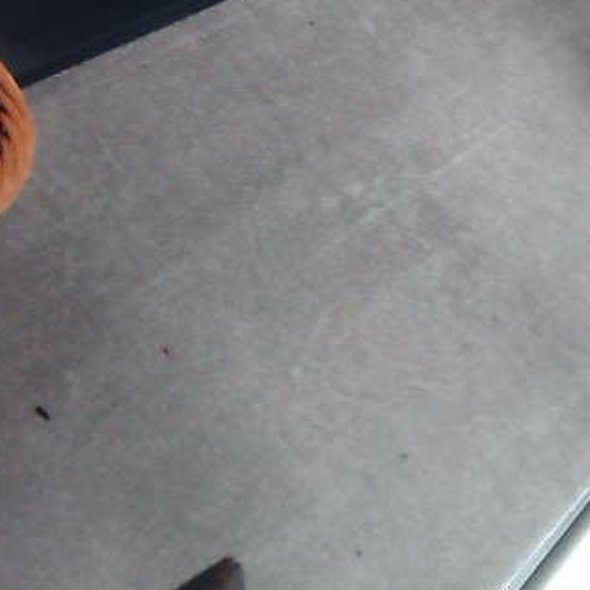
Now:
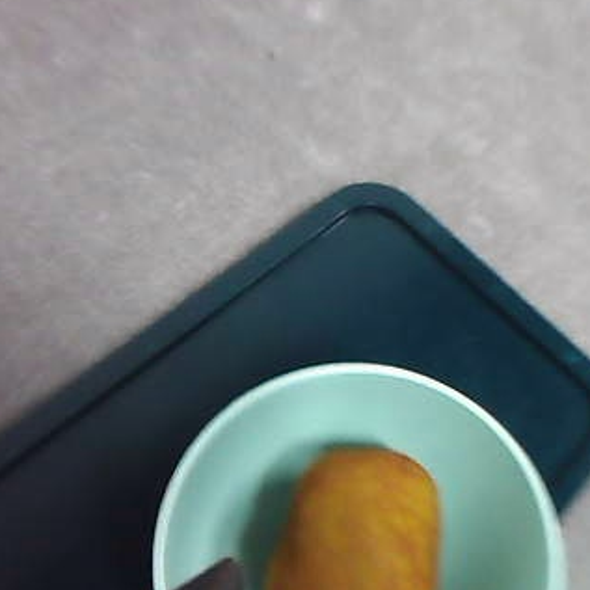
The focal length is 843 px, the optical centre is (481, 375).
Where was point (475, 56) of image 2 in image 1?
out of view
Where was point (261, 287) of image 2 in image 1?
out of view
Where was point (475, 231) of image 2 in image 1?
out of view
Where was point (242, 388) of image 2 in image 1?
out of view
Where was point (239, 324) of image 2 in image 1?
out of view
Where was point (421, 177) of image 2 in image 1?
out of view
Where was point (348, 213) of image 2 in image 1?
out of view
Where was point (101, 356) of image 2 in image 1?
out of view
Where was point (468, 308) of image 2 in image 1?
out of view
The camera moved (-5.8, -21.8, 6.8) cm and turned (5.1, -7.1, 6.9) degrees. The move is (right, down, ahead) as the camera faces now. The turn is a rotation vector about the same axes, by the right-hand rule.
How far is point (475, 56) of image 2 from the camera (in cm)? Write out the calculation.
In image 1: out of view, so can't triangulate
Depth by eye ≈ 43.9 cm
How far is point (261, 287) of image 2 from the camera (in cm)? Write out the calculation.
In image 1: out of view, so can't triangulate
Depth by eye ≈ 34.2 cm
